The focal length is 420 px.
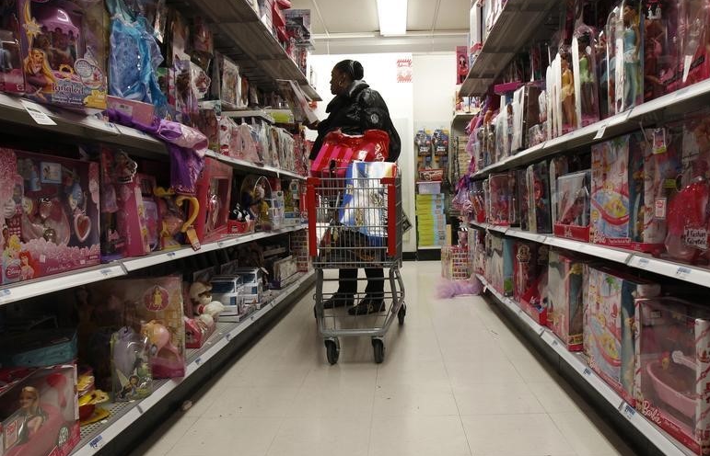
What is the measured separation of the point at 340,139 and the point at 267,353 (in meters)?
1.39

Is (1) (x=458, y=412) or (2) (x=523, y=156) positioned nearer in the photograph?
(1) (x=458, y=412)

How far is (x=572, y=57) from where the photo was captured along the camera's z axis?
5.80 feet

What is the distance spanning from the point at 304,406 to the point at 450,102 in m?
5.91

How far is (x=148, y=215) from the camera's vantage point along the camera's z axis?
64.5 inches

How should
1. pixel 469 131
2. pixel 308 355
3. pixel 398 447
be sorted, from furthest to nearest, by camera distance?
1. pixel 469 131
2. pixel 308 355
3. pixel 398 447

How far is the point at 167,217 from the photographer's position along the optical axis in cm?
178

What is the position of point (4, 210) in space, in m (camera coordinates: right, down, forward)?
(-0.86, -0.04, 1.01)

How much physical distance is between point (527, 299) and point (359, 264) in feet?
3.28

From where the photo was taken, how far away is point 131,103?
143 centimetres

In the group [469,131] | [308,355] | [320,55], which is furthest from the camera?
[320,55]

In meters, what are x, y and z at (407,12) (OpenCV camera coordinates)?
(0.81, -3.33, 6.44)

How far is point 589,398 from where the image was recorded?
1.69m

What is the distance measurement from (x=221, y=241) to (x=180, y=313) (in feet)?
1.92

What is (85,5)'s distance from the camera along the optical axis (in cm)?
131

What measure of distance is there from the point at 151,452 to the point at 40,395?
0.54 m

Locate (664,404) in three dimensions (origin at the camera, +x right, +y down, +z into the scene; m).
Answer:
(0.86, 0.50, 1.16)

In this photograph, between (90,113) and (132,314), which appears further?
(132,314)

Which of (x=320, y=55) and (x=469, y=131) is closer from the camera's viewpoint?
(x=469, y=131)

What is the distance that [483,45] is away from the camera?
2.94 m

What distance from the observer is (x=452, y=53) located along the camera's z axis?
6.64 m

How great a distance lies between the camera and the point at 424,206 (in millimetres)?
6415

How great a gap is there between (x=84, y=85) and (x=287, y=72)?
110 inches
